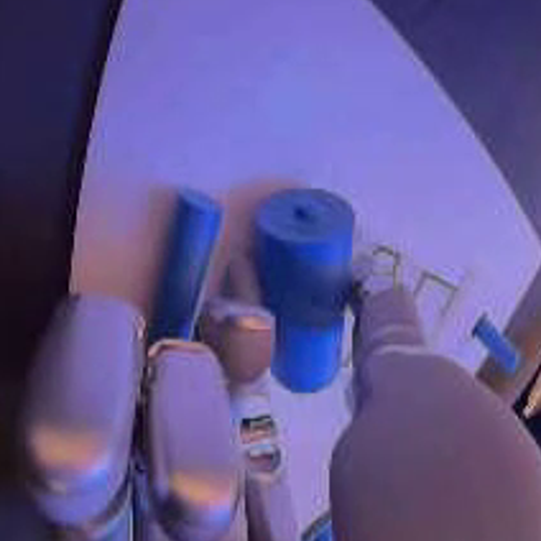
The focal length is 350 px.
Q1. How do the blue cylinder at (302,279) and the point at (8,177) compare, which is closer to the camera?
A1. the point at (8,177)

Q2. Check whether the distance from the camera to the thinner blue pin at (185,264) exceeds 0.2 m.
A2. no

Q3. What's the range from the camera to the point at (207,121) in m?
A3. 0.107 m

